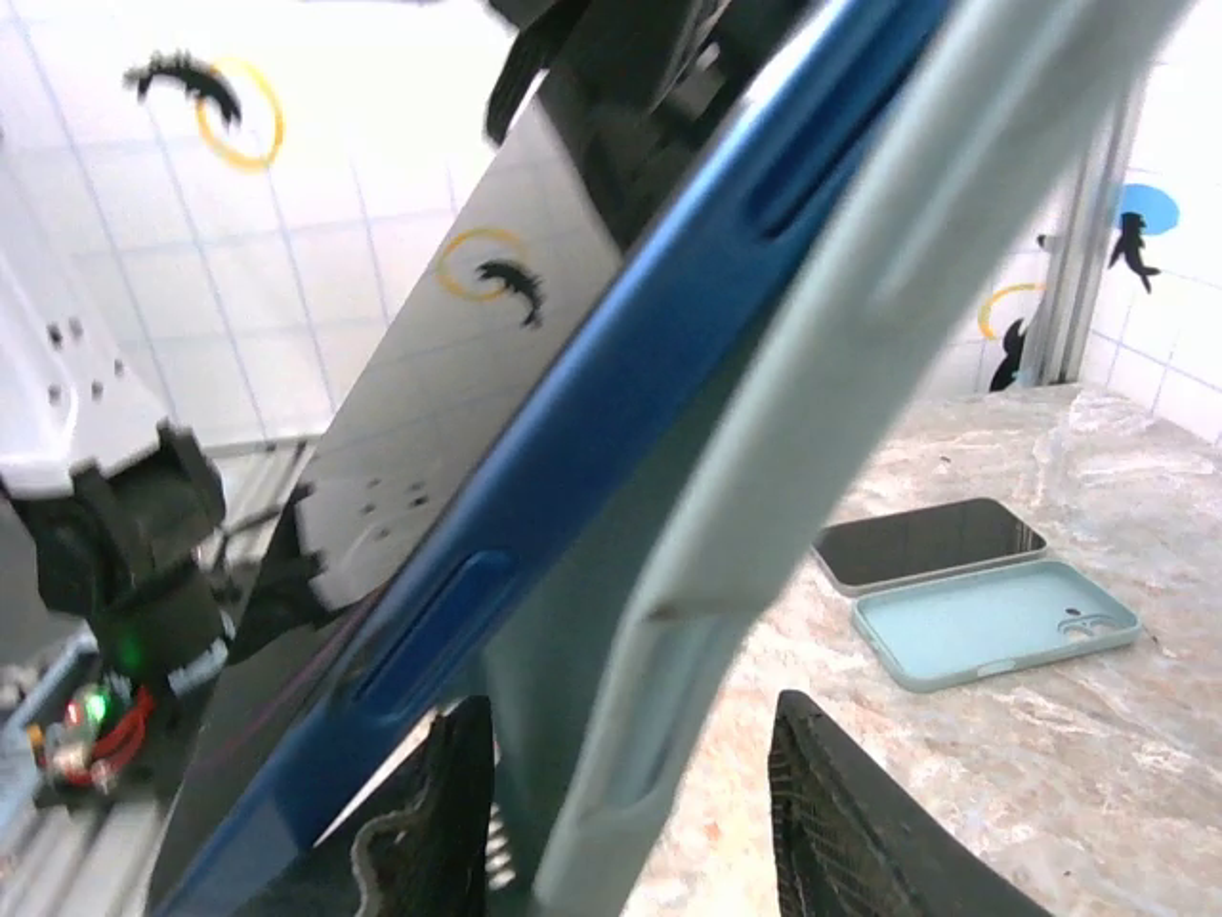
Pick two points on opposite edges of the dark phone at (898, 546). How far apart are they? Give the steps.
Actual span ≈ 14.4 cm
Edges: (824, 561), (1023, 522)
Span in the image = √((1023 - 824)² + (561 - 522)²) = 203 px
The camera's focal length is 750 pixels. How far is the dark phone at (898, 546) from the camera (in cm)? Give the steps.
Depth = focal length · actual span / span in the image = 750 · 14.4 / 203 = 53.2 cm
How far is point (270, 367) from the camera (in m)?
0.694
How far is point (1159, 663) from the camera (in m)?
0.405
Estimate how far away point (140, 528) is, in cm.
37.8
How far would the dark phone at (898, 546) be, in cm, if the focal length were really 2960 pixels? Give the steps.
Depth = focal length · actual span / span in the image = 2960 · 14.4 / 203 = 210.0 cm
